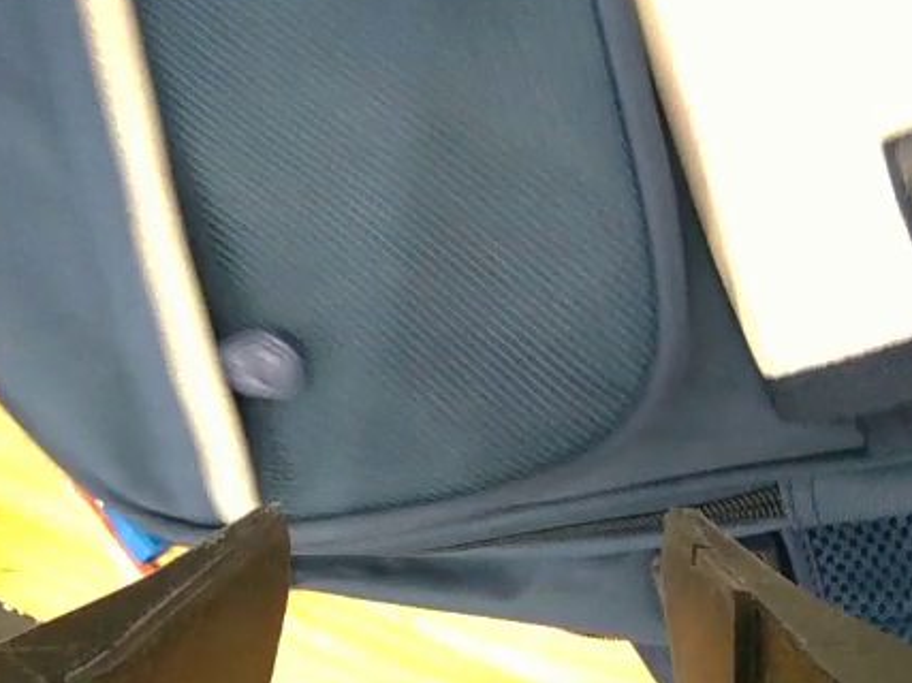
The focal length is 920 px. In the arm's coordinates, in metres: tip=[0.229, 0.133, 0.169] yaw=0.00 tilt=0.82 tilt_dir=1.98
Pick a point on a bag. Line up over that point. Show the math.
Bag: pixel (426, 220)
Going straight down, the gripper lands at: (565, 477)
Offset right in the picture ≈ -0.024 m
Offset up in the picture ≈ 0.052 m
Picture right, in the arm's axes = (cos(yaw), sin(yaw)) = (cos(0.00), sin(0.00)) = (1.000, 0.000)
Picture up, in the arm's axes = (-sin(yaw), cos(yaw)) = (0.000, 1.000)
Move = offset right · picture right + offset up · picture up = -0.024 · (1.000, 0.000) + 0.052 · (0.000, 1.000) = (-0.024, 0.052) m
Goal = tip + move = (0.229, 0.133) + (-0.024, 0.052) = (0.205, 0.185) m
Length of the move = √((-0.024)² + 0.052²) = 0.057 m
Lined up before moving (within 0.02 m)? 0.057 ≥ 0.02, so no
